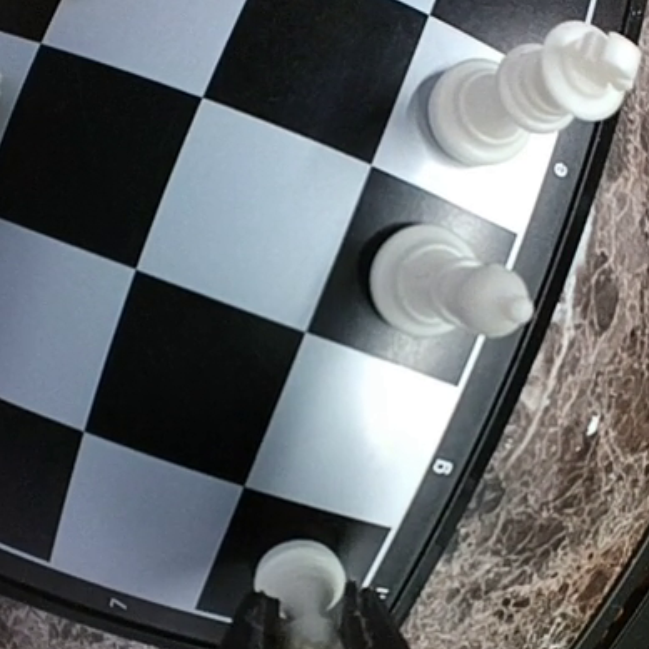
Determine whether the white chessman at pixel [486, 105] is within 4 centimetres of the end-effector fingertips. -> no
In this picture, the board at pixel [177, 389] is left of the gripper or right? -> left
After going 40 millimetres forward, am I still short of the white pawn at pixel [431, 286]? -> no
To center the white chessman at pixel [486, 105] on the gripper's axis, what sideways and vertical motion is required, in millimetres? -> right: 27 and up: 82
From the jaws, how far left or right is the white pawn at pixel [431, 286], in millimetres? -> right: 18
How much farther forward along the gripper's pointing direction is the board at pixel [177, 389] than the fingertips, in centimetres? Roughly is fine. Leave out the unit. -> 2
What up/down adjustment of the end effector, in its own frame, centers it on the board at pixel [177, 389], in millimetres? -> up: 34
